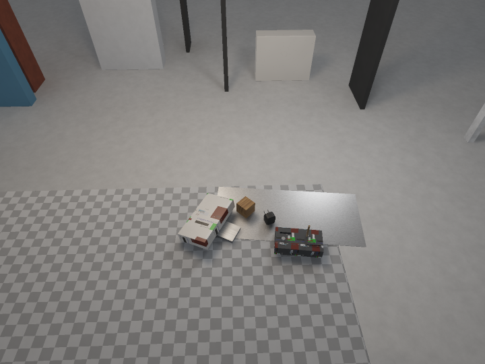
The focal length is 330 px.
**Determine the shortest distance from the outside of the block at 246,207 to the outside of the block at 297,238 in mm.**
100

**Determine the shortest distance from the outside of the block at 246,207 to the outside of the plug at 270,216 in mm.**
32

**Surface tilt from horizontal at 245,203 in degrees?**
1

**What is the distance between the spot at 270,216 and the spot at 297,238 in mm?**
107

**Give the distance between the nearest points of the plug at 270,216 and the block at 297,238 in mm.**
32

